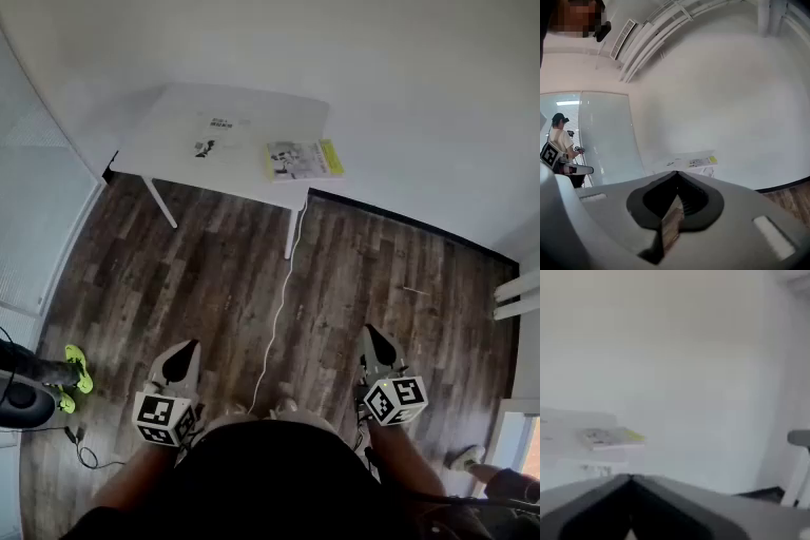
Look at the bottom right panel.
1. Depth estimate for the spot at (599, 386), please. Measure in metres. Digits only.
1.006
2. Looking at this photo, what's the depth of the spot at (572, 368), in metres? Digits only.
0.934
3. Estimate, in the real 3D scene, the distance from the yellow-edged book at (610, 436) to the spot at (680, 302). Measure in metres. Digits only.
0.877
4. What is the Euclidean distance between the spot at (572, 368) and the spot at (715, 367), in metres? Digits only.
0.871
5. Which object has the greater depth, the yellow-edged book at (610, 436) or the spot at (712, 441)?
spot at (712, 441)
6. The spot at (680, 302) and the spot at (777, 320): which one is nearer to the camera?
spot at (680, 302)
7. From the camera's point of view, which is nearer: the spot at (593, 381) or the spot at (715, 367)?
spot at (593, 381)
